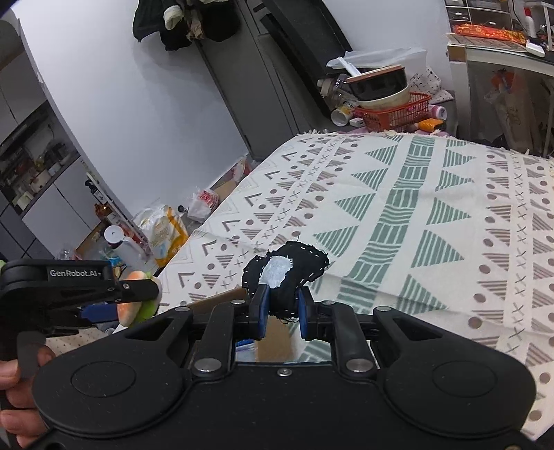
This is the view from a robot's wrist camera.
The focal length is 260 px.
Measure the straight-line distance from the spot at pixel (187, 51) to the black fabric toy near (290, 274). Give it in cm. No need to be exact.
167
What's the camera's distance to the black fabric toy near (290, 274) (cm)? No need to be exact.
15
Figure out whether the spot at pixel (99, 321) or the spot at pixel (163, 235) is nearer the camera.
spot at pixel (99, 321)
